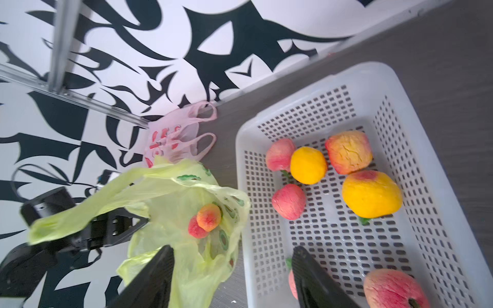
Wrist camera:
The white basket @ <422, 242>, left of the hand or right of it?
right
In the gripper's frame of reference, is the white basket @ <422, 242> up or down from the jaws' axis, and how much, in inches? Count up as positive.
-4.1
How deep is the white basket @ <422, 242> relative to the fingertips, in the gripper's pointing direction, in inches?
3.6
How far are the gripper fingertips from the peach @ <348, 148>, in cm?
24.5
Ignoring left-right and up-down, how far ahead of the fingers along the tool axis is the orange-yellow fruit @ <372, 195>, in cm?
12.6
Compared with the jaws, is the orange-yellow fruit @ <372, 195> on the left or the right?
right
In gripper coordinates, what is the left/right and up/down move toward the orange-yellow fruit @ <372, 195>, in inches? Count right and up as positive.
(7.2, -2.4)
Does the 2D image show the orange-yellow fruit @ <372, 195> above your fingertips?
yes
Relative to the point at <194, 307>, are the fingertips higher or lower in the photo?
higher
